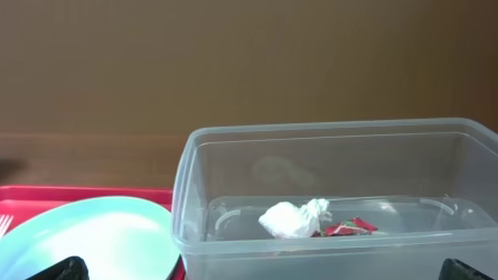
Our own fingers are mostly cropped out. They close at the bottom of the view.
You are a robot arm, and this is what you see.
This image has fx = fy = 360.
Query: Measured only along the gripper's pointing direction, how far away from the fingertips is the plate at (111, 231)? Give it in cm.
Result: 23.9 cm
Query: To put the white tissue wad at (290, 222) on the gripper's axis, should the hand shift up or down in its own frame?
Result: down
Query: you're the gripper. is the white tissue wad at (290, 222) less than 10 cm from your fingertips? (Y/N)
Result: N
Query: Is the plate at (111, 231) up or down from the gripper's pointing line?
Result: down
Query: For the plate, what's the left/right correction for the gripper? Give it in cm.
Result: 16.4 cm left
